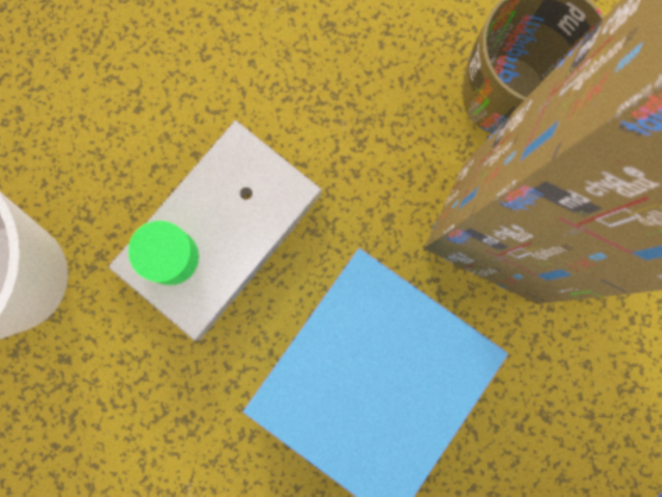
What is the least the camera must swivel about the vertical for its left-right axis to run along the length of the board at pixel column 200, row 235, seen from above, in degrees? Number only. 51
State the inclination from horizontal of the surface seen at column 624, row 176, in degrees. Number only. 90
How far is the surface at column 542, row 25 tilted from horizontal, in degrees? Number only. 85
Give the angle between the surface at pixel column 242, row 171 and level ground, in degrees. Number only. 0
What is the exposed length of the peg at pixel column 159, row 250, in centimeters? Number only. 2.4
